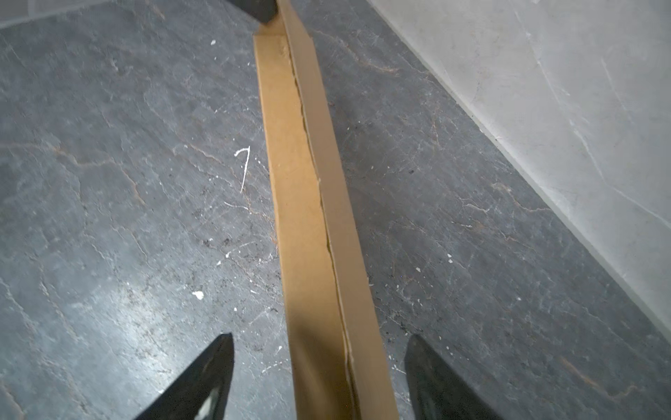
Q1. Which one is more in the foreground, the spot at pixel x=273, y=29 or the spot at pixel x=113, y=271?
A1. The spot at pixel x=273, y=29

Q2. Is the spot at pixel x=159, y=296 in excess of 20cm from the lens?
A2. Yep

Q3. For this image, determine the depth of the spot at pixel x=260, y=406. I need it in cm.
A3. 25.0cm

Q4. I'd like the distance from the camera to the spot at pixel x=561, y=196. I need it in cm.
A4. 39.8cm

